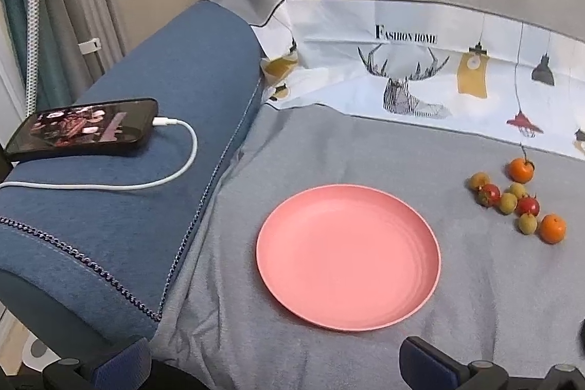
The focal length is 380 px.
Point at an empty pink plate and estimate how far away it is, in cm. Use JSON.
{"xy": [349, 256], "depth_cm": 41.9}
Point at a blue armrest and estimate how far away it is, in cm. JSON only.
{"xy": [124, 210], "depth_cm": 30.7}
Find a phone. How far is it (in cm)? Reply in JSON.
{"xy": [83, 128], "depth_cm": 32.8}
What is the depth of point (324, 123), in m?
0.583
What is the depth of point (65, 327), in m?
0.285
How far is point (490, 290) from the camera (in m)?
0.376
